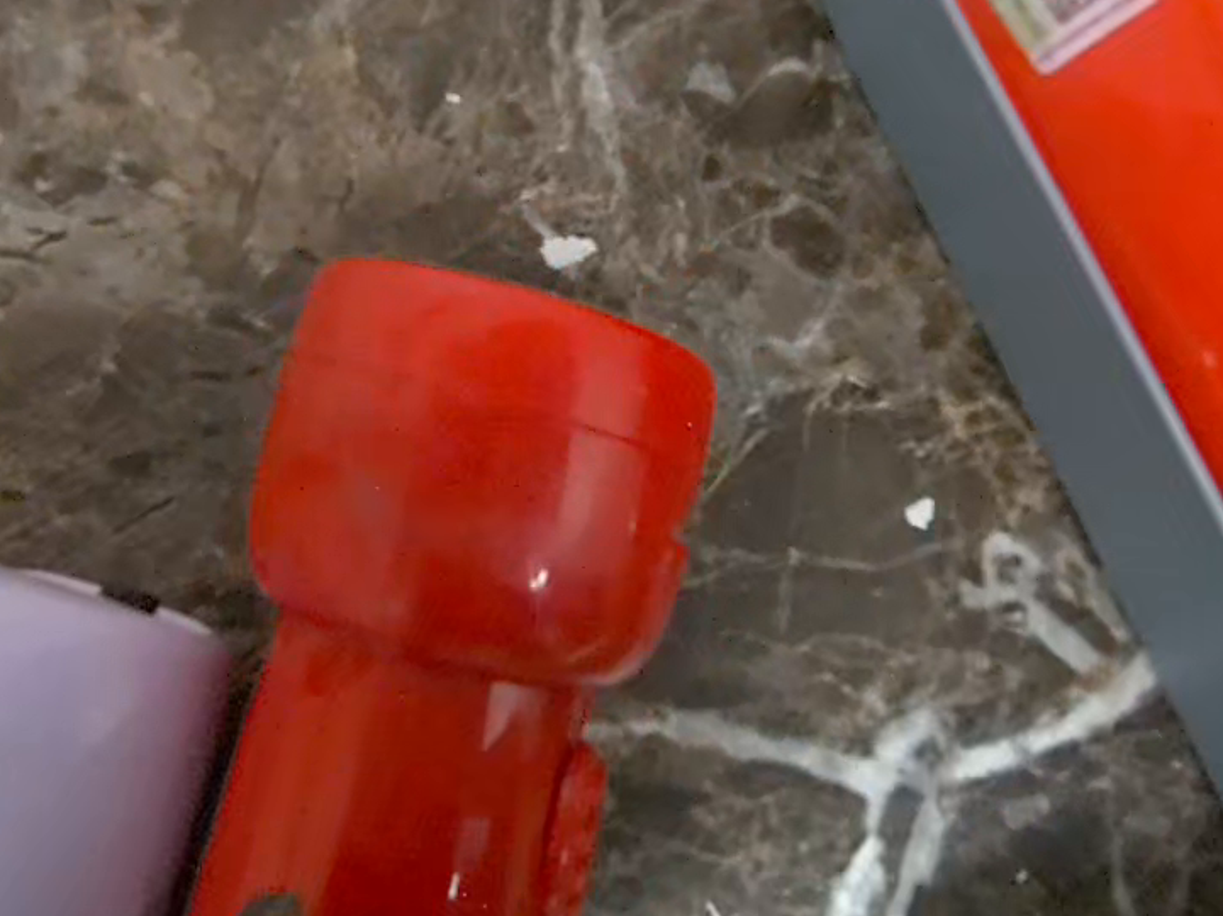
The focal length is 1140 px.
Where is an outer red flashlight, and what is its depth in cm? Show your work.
Pixel: (492, 431)
Edges: (231, 770), (591, 852)
Size in the image = sqrt((591 - 231)^2 + (852 - 770)^2) = 369 px
Actual size ≈ 3.5 cm
Depth = focal length * actual size / size in the image = 1140 * 3.5 / 369 = 10.8 cm
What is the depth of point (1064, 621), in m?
0.149
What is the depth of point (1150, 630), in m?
0.141
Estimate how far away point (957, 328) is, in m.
0.155
